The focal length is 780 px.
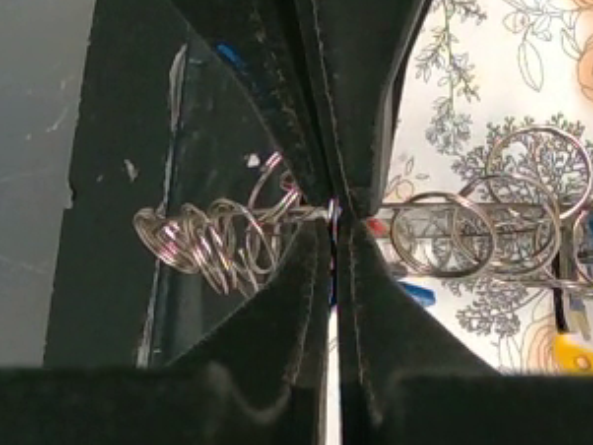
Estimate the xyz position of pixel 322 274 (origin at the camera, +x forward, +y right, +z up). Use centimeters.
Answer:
(11.4, 0.4, -0.7)

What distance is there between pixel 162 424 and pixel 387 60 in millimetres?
73

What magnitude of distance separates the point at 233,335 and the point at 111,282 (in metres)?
0.27

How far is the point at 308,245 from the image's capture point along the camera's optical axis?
0.13 meters

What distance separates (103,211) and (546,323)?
0.20m

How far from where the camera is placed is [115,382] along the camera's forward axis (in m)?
0.04

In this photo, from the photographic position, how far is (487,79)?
0.29 metres

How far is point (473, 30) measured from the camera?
296 mm

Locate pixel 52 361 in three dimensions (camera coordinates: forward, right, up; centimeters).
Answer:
(36.2, -10.9, -6.1)

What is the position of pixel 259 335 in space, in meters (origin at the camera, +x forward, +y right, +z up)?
(0.091, -0.004, -0.013)

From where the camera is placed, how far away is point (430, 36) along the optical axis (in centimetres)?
30.3

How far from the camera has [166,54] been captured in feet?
1.16

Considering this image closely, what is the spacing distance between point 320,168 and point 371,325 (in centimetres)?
4.2

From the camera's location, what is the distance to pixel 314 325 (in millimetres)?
94

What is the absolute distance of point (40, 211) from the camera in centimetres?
37.6

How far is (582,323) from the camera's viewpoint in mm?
270

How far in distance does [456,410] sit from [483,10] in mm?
285

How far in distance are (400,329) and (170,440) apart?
0.199 ft
